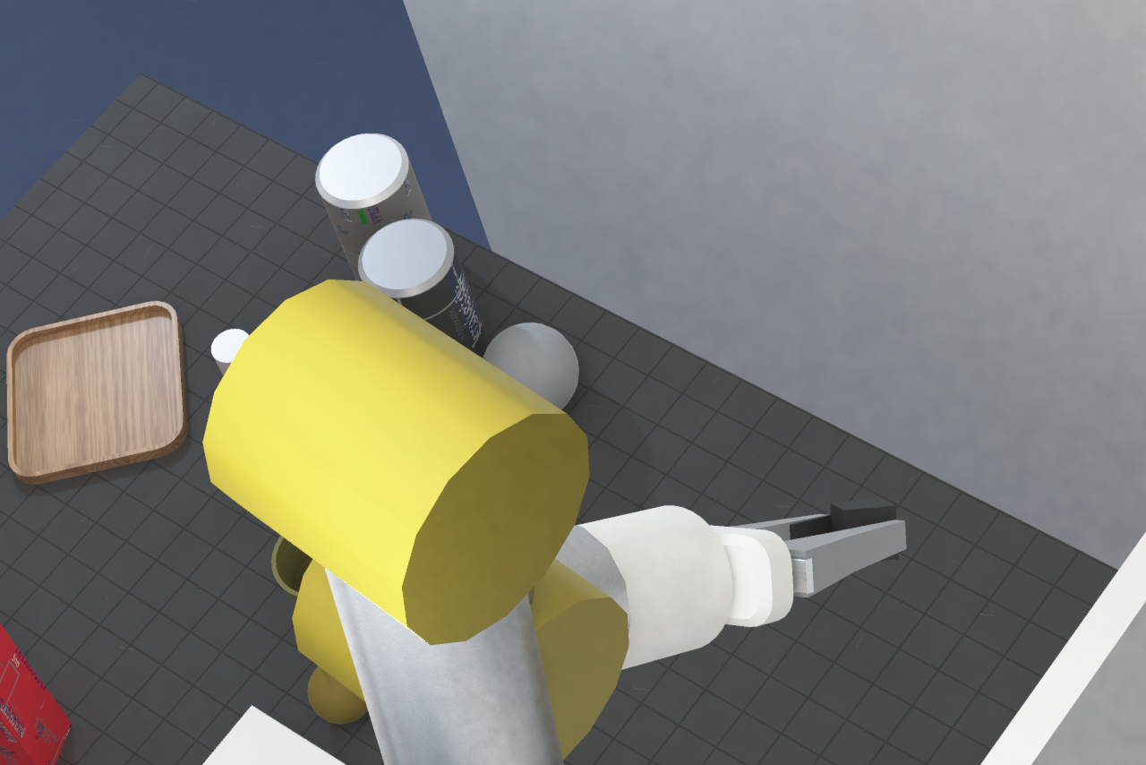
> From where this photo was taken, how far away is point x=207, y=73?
3.45 m.
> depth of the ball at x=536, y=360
1.87 m.
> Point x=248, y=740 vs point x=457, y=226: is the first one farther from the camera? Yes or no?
No.
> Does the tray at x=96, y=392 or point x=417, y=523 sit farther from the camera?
The tray at x=96, y=392.
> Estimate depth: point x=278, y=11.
3.49 m.
